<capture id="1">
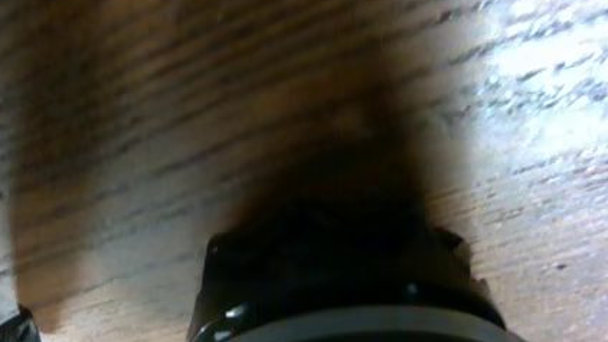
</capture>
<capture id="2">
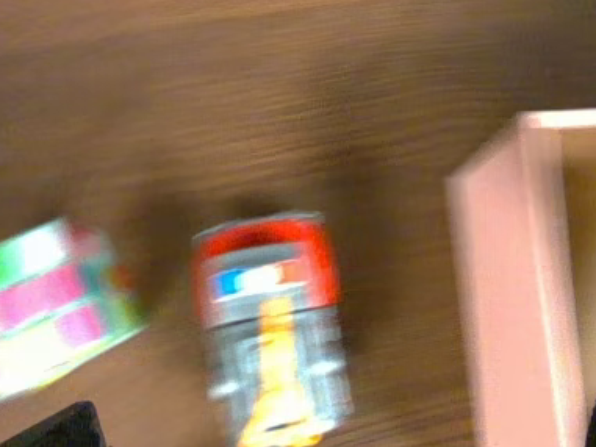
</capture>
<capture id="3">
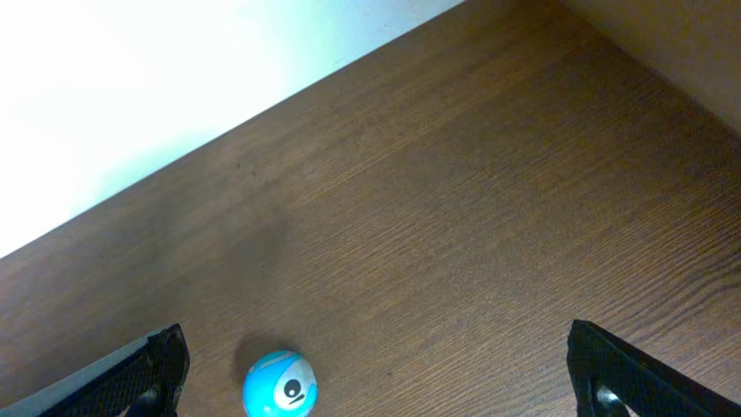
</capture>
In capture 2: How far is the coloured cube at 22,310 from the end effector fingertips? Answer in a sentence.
The Euclidean distance from the gripper fingertips to the coloured cube at 22,310 is 17.6 centimeters.

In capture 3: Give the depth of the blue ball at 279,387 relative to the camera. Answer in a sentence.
The range from the camera to the blue ball at 279,387 is 28.1 centimeters.

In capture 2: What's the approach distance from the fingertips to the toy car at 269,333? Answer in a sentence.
Projected onto the approach axis, the distance from the fingertips to the toy car at 269,333 comes to 9.4 centimeters.

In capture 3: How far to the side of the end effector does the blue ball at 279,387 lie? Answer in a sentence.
Centering the tool tip on the blue ball at 279,387 calls for a sideways translation of 6.7 centimeters left.

